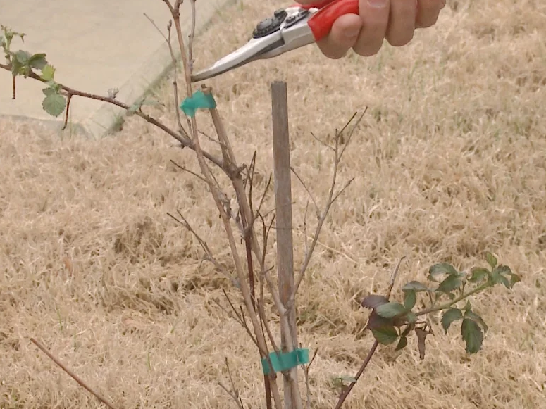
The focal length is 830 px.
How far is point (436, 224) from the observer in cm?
237

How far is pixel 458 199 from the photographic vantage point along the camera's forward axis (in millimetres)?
2480

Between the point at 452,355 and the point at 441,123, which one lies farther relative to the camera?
the point at 441,123

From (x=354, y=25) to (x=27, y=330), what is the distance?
126 centimetres

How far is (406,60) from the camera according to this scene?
10.3 feet

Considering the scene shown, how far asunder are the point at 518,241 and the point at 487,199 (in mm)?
180

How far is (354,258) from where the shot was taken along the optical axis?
229 cm

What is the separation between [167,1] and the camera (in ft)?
3.81

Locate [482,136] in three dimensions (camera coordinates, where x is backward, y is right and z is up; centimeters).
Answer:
(-272, 68, 22)

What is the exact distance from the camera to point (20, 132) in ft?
9.08

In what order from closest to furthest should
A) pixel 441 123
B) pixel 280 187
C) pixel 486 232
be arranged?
pixel 280 187, pixel 486 232, pixel 441 123

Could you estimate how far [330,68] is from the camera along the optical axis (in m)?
3.10

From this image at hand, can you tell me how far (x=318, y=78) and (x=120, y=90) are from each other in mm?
725

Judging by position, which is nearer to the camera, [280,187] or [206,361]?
[280,187]

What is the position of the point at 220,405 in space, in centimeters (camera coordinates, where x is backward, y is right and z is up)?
(-190, -12, -46)

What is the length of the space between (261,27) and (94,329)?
1.11 meters

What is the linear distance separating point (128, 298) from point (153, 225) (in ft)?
0.85

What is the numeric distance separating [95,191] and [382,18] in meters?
1.48

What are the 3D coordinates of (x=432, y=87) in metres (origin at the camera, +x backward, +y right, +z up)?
(-2.98, 0.57, 0.42)

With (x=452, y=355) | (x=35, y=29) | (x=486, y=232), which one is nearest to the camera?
(x=452, y=355)

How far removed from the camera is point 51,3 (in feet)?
11.8

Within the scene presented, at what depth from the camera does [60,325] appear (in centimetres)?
210

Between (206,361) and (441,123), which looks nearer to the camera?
(206,361)
